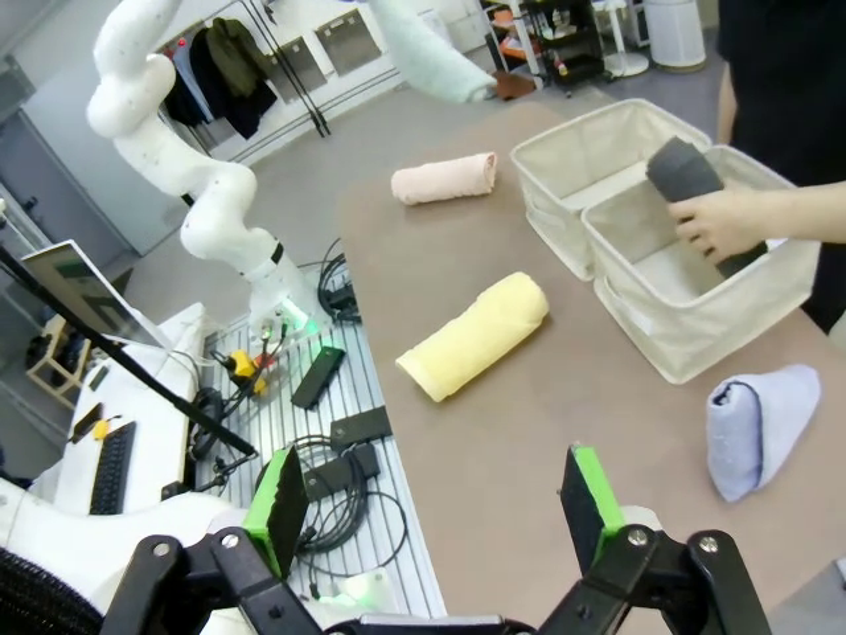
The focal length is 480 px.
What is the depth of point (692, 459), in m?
0.48
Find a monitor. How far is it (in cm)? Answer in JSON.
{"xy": [66, 271], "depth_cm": 92.6}
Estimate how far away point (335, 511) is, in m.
0.79
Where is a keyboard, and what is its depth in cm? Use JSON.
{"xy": [113, 468], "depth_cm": 95.0}
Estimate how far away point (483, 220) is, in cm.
90.2
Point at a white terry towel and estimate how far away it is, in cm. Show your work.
Location: (471, 175)
Edges: (391, 187), (495, 172)
Size in pixels = √((495 - 391)² + (187 - 172)²) = 105 px
Actual size ≈ 22.1 cm
Distance from the camera = focal length · actual size / size in pixels = 480 · 22.1 / 105 = 101.0 cm
